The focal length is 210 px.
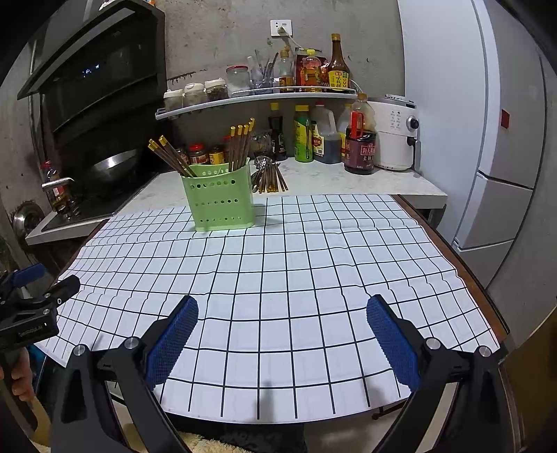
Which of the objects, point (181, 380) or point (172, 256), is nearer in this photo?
point (181, 380)

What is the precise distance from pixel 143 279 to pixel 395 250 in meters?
0.482

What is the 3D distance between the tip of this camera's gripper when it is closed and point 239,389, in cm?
15.6

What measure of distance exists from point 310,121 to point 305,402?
2.822 feet

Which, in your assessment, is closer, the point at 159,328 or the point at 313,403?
the point at 159,328

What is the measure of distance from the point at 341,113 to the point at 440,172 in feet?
1.498

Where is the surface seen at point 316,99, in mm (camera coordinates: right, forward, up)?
(142, 735, 564)

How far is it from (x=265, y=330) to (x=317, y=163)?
2.381 ft

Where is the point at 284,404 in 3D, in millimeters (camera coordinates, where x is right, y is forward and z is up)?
(3, 180, -177)

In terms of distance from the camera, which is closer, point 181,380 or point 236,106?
point 181,380

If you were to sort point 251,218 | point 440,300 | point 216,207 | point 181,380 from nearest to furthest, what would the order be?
point 181,380 < point 440,300 < point 216,207 < point 251,218

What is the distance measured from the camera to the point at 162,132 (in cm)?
78.4

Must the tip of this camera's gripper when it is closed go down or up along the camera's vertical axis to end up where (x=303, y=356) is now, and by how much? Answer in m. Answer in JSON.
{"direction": "down", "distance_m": 0.104}

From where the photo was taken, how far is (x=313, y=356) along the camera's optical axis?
0.227 m

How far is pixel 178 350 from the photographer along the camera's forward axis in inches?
3.17

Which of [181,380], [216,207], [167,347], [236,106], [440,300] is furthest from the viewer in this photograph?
[236,106]

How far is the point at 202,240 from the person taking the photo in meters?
0.427

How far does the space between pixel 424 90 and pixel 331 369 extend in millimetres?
967

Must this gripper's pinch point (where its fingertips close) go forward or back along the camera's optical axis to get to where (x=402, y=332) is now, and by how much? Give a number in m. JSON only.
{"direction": "back", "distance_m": 0.057}

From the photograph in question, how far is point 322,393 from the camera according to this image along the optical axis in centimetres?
18.7

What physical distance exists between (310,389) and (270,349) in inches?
2.76

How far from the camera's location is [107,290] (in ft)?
1.005

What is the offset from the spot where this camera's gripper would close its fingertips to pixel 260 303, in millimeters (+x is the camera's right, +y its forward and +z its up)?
(-32, 167, -57)

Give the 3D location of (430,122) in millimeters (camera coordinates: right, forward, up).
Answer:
(579, 596, 454)

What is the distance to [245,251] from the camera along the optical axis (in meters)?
0.396

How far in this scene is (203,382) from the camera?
0.198 metres

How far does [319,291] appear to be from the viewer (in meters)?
0.307
